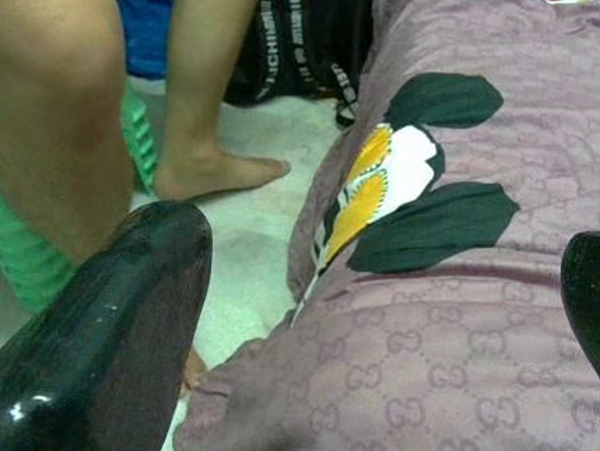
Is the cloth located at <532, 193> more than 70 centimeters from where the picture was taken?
no
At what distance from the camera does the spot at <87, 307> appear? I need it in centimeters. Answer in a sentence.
The spot at <87, 307> is at a depth of 6.7 centimeters.
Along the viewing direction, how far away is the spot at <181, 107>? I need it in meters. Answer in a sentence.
The z-distance from the camera to the spot at <181, 107> is 0.859 meters.
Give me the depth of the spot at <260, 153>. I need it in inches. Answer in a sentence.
The spot at <260, 153> is at a depth of 43.6 inches.
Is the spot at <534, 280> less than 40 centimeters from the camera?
yes
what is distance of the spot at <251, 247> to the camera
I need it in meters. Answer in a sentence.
Seen from the camera, the spot at <251, 247> lies at a depth of 0.924 meters.
